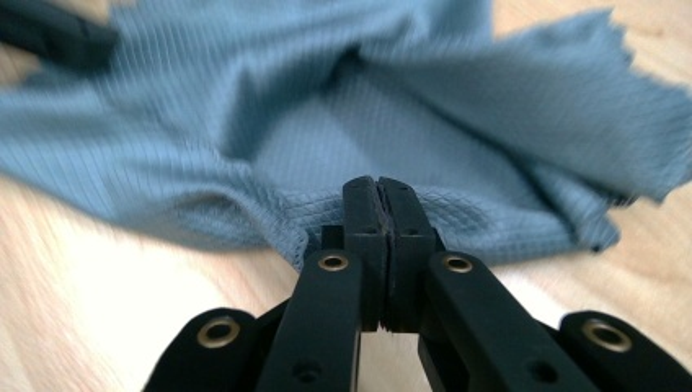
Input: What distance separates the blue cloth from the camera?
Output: 4.7 inches
